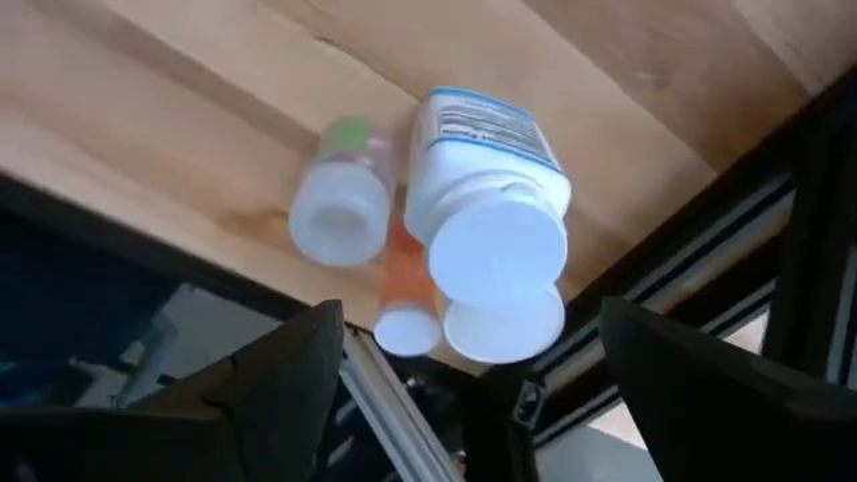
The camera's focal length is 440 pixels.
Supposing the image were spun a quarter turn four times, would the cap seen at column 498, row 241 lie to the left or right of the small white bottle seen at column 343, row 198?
right
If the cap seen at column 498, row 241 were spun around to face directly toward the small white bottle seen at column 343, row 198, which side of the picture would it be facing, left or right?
left
